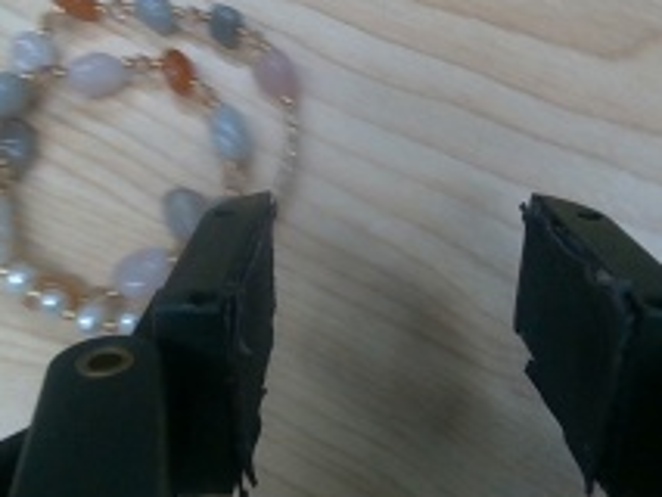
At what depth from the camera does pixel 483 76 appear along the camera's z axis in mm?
140

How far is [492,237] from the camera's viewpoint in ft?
0.427

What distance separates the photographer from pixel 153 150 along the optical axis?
0.438 ft

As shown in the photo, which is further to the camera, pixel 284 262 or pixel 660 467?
pixel 284 262

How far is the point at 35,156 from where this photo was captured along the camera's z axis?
13.2 cm

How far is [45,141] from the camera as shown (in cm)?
13.3

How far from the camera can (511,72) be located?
14.0cm

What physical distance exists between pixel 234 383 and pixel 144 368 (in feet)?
0.035

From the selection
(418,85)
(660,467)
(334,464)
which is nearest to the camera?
(660,467)

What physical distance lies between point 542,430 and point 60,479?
90 millimetres

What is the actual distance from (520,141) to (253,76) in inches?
2.20

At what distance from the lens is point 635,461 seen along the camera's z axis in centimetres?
7.4

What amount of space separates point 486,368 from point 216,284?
0.066 metres

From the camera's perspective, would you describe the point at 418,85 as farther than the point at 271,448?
Yes

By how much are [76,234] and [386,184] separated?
0.060 m

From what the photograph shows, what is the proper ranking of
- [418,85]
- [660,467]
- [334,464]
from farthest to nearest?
[418,85], [334,464], [660,467]

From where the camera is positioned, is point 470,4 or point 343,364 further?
point 470,4

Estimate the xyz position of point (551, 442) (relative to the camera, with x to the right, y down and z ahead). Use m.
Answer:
(0.039, 0.034, 0.120)

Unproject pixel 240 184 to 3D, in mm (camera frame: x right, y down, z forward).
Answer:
(-18, -13, 132)

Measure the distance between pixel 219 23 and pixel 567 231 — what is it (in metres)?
0.084

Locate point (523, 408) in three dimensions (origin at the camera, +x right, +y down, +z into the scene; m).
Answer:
(0.034, 0.028, 0.122)

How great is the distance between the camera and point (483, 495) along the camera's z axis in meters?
0.118

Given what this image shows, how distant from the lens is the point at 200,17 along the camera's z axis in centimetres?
13.9
